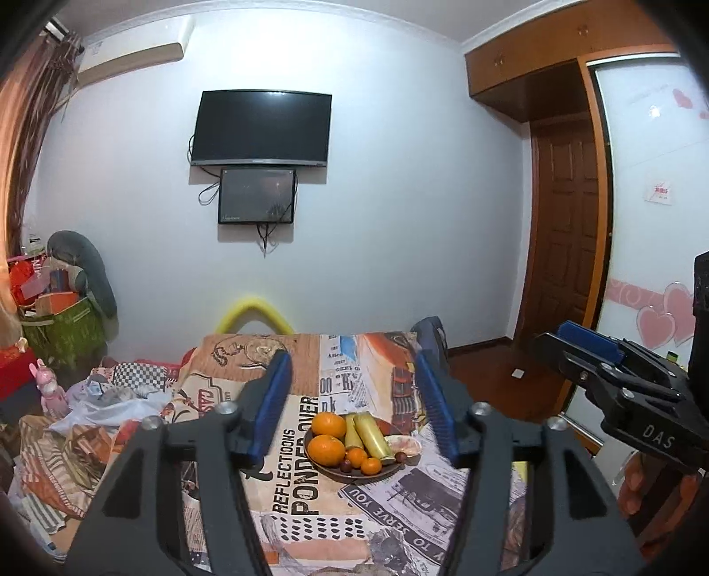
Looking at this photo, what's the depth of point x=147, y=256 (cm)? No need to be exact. Point x=147, y=256 sits about 117 centimeters away.
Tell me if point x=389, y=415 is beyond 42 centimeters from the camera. Yes.
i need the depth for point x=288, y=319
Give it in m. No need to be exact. Somewhere near 1.52 meters.
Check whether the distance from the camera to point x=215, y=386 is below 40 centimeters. No.
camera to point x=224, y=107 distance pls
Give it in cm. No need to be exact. About 107 centimeters.
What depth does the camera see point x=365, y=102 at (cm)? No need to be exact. It's roughly 136 centimeters from the lens.
